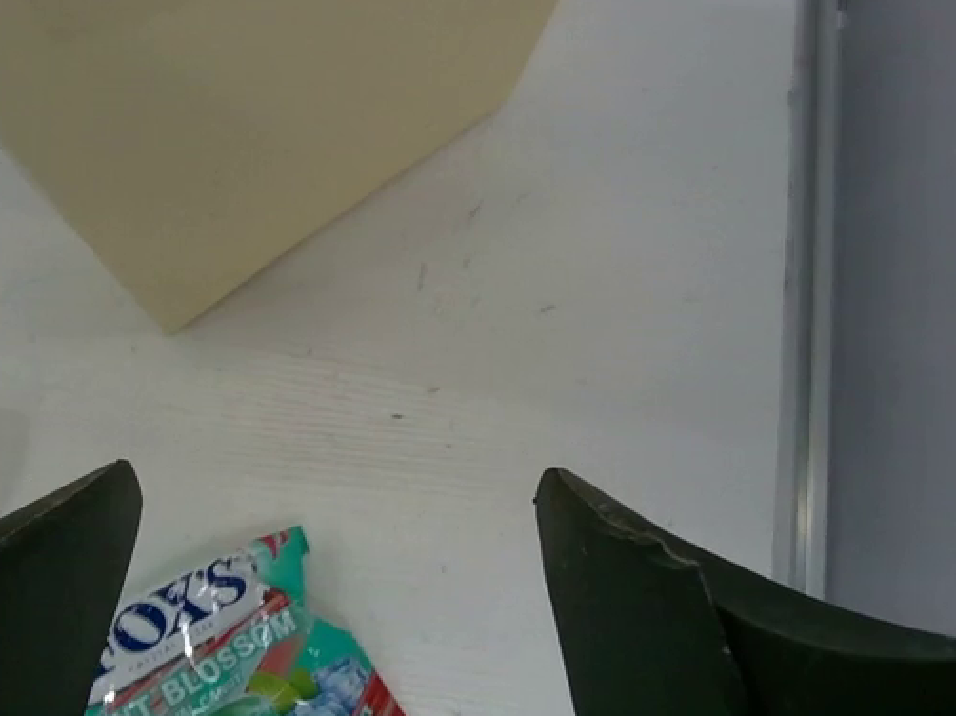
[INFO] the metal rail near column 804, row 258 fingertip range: 0.36 meters
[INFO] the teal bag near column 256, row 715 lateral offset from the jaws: left by 0.04 meters
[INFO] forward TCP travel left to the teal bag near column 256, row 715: 0.01 meters
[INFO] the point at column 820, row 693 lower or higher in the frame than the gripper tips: lower
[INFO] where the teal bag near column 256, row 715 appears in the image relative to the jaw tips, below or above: below
